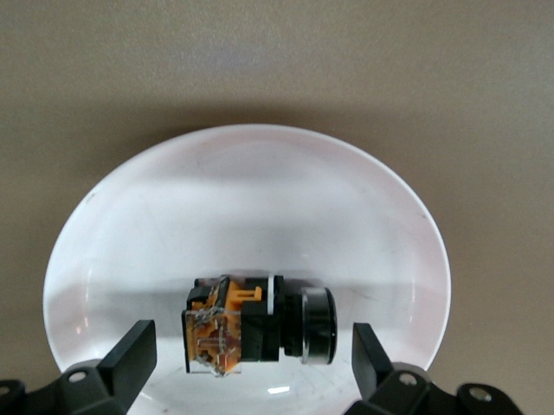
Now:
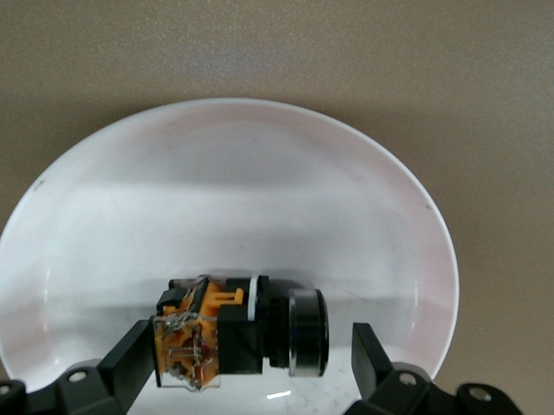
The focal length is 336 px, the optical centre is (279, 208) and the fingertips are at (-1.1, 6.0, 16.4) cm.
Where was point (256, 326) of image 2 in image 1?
[275, 319]
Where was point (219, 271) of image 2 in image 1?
[239, 272]
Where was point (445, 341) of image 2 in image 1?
[438, 334]
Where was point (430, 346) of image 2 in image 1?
[426, 339]
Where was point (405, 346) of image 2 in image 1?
[403, 338]
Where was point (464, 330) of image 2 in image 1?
[456, 325]
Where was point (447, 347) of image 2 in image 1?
[440, 340]
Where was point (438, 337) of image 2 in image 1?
[433, 331]
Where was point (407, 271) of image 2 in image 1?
[405, 272]
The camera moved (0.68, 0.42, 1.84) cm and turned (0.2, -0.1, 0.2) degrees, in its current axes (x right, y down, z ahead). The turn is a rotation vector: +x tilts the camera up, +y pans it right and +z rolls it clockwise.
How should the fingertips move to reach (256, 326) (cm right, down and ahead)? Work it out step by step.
Match in image 1: (275, 319)
Lens distortion: small
Corrected for the turn = (275, 319) rotated by (-0.2, 0.1, -0.2) degrees = (276, 320)
Shift in x = 276 − 256 = 20 px
Pixels from centre = 276 − 279 = -3 px
Depth = (focal length × move right − pixels from centre × move ahead) / shift = (336 × 0.68 − (-3) × 1.84) / 20 = (228.48 − (-5.52)) / 20 = 234 / 20 = 11.7 cm
Right of the camera = (x − centre x) × depth / focal length = (256 − 279) × 11.7 / 336 = -0.8 cm
Down from the camera = (y − centre y) × depth / focal length = (326 − 208) × 11.7 / 336 = 4.1 cm
Offset = (right, down, depth) − fingertips = (-0.8, 4.1, 11.7) − (-1.1, 6.0, 16.4) = (0.3, -1.9, -4.7) cm
Would closing now pinch that exact spot? no
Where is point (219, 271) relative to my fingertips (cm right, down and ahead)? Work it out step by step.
Match in image 1: (239, 272)
Lens distortion: small
Corrected for the turn = (239, 272) rotated by (-0.2, 0.1, -0.2) degrees = (240, 273)
Shift in x = 240 − 219 = 21 px
Pixels from centre = 240 − 279 = -39 px
Depth = (focal length × move right − pixels from centre × move ahead) / shift = (336 × 0.68 − (-39) × 1.84) / 21 = (228.48 − (-71.76)) / 21 = 300.24 / 21 = 14.3 cm
Right of the camera = (x − centre x) × depth / focal length = (219 − 279) × 14.3 / 336 = -2.6 cm
Down from the camera = (y − centre y) × depth / focal length = (271 − 208) × 14.3 / 336 = 2.7 cm
Offset = (right, down, depth) − fingertips = (-2.6, 2.7, 14.3) − (-1.1, 6.0, 16.4) = (-1.5, -3.3, -2.1) cm
Would closing now pinch that exact spot? no
